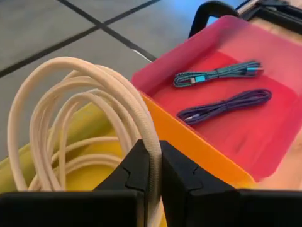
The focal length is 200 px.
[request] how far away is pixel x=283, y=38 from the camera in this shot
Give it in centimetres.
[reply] About 34.2cm
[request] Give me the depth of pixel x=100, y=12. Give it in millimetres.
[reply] About 2117mm
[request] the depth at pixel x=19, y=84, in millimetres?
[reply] About 1444mm
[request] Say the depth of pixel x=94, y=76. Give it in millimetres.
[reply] About 95mm
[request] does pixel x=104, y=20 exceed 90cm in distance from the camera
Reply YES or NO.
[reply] YES
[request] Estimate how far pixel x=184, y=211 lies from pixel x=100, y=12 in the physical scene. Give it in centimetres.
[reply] About 238.9cm
